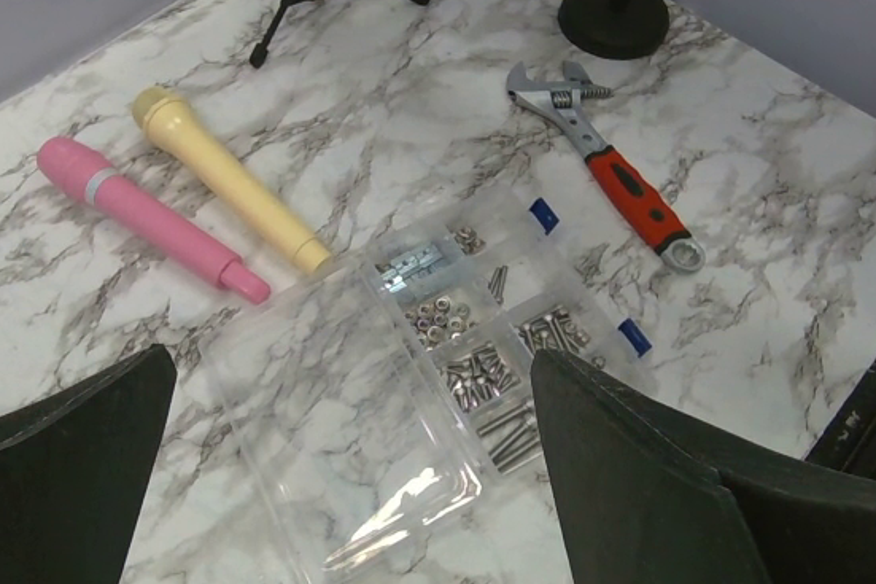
- L/R offset from the fingertips to the pink microphone located at column 77, row 169: Left 244 millimetres
- end effector tip to the orange-handled wrench distance: 445 millimetres
- sideways move to the yellow microphone located at column 167, row 121: Left 177 millimetres
- end effector advance needed to reach the pink microphone located at column 77, row 169: 320 millimetres
